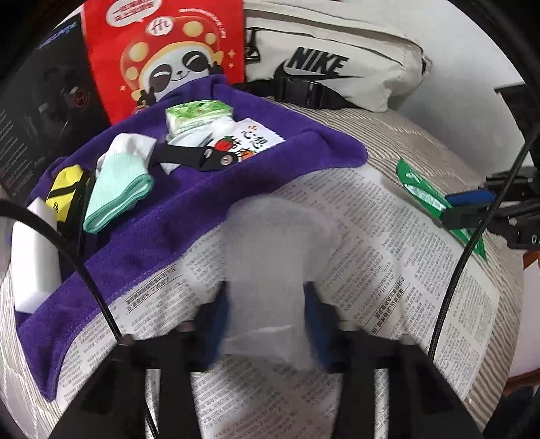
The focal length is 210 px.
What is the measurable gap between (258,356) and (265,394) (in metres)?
0.023

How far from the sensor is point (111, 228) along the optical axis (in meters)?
0.141

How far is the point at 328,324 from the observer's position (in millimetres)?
78

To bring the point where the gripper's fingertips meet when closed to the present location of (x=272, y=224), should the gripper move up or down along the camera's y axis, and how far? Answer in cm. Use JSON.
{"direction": "up", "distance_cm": 4.1}

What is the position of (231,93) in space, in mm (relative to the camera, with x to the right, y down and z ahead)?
(-45, -184, 225)

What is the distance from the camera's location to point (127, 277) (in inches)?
4.38

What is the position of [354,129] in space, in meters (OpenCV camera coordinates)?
(0.122, -0.144, 0.239)

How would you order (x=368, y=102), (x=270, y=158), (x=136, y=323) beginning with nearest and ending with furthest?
(x=136, y=323)
(x=270, y=158)
(x=368, y=102)

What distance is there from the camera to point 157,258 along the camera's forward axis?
0.121 m

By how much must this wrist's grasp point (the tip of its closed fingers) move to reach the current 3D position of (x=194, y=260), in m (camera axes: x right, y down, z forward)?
(-0.047, -0.017, 0.002)

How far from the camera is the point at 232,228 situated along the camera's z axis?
14.4 cm

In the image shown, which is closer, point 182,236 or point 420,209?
point 182,236

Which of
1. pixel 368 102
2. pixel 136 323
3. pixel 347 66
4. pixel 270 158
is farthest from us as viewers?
pixel 368 102

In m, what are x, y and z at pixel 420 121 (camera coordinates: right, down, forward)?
(0.394, -0.287, 0.357)

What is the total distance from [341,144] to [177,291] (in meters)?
0.176

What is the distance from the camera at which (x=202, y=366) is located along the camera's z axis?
6.3 cm

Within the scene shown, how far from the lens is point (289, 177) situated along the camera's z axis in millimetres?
168

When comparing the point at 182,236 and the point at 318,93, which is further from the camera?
the point at 318,93

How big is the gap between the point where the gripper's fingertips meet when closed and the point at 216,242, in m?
0.045

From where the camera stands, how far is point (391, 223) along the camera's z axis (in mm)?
149

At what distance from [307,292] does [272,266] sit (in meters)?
0.030

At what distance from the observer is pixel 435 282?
0.119 meters

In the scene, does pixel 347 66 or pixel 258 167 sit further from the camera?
pixel 347 66

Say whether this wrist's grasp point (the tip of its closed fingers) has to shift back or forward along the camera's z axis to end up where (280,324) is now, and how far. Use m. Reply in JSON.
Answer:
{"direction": "back", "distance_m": 0.023}

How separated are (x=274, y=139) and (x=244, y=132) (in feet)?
0.105

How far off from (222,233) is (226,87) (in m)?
0.221

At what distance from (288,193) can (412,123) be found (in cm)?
35.8
